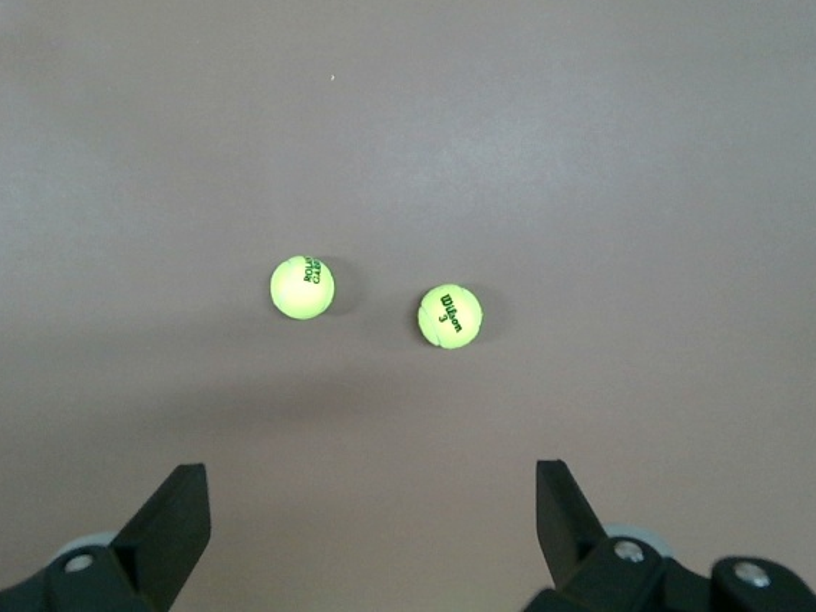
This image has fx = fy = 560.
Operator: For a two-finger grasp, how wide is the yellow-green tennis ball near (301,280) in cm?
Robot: 6.4
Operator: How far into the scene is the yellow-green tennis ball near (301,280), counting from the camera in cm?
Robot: 56.9
